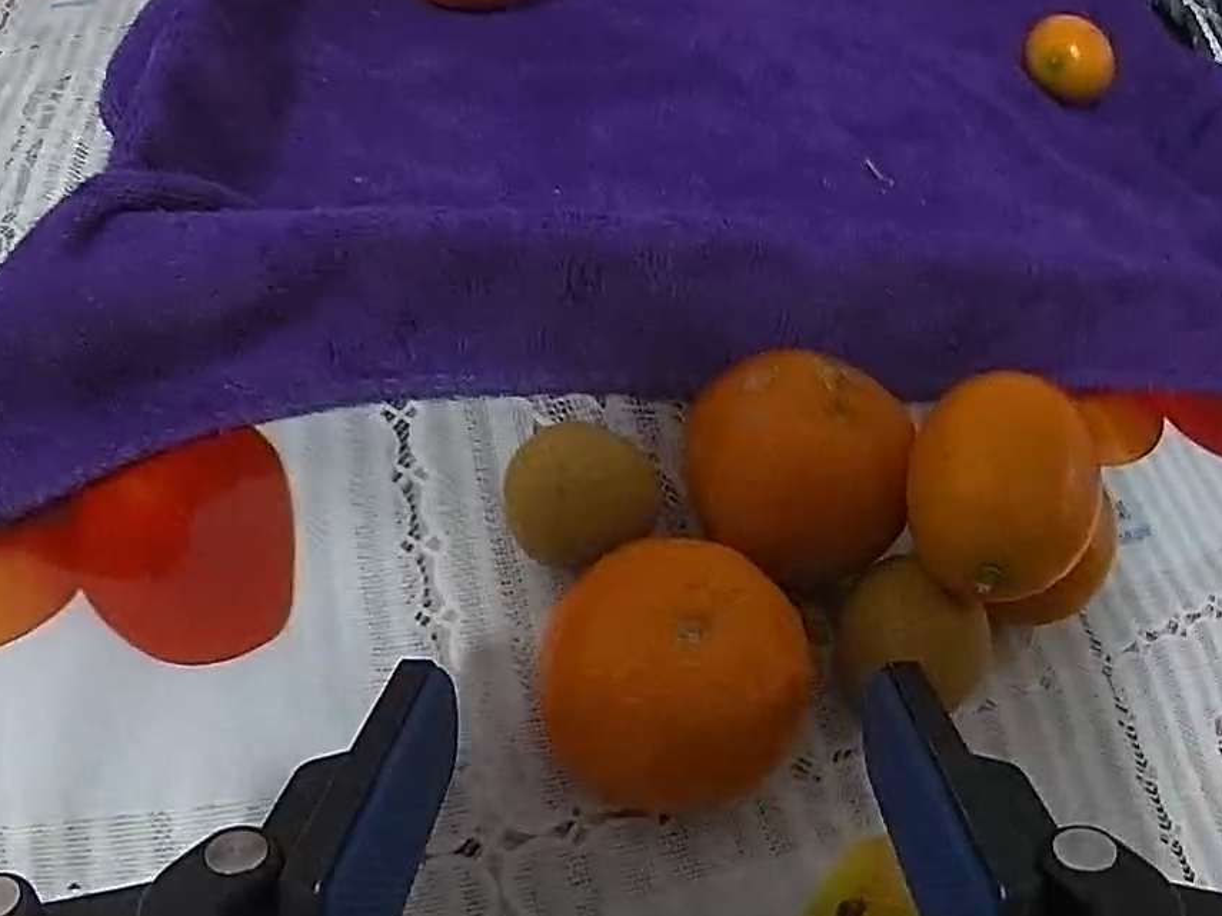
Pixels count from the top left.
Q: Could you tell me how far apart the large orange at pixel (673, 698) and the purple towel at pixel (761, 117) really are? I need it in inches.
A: 6.6 in
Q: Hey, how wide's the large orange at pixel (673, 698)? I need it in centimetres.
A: 3.8 cm
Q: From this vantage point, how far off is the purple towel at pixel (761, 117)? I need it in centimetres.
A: 22.3 cm
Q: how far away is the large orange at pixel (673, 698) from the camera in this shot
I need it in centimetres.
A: 10.8 cm
